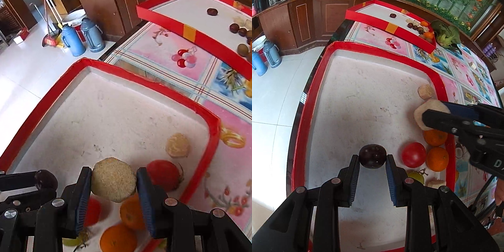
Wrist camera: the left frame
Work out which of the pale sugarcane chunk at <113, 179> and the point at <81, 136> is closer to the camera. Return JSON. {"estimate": "pale sugarcane chunk at <113, 179>"}
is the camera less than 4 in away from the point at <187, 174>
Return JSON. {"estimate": false}
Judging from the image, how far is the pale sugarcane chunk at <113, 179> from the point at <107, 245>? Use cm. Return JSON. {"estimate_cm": 7.0}
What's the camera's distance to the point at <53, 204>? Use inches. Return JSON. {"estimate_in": 2.8}
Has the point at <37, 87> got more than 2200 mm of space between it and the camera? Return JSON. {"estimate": false}
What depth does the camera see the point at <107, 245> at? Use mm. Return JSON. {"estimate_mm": 116}
